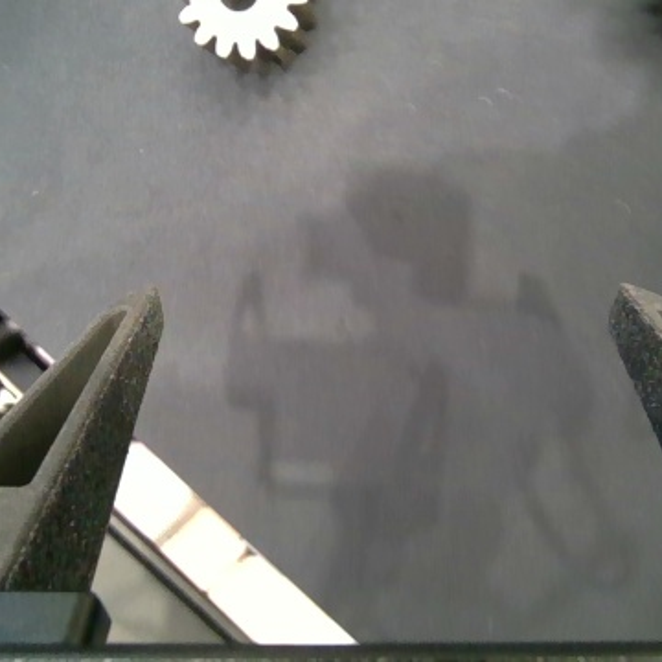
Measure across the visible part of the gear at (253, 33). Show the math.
True size ≈ 3.3 cm
Edge pixels: (195, 33), (300, 33)
Apparent size = 300 − 195 = 105 px
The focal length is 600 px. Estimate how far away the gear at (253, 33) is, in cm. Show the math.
Distance from the camera = focal length × true size / apparent size = 600 × 3.3 / 105 = 18.9 cm
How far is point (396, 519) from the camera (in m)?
0.240
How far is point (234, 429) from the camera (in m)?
0.241
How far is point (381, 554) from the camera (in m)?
0.244
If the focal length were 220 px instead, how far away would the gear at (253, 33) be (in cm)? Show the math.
Distance from the camera = focal length × true size / apparent size = 220 × 3.3 / 105 = 6.9 cm
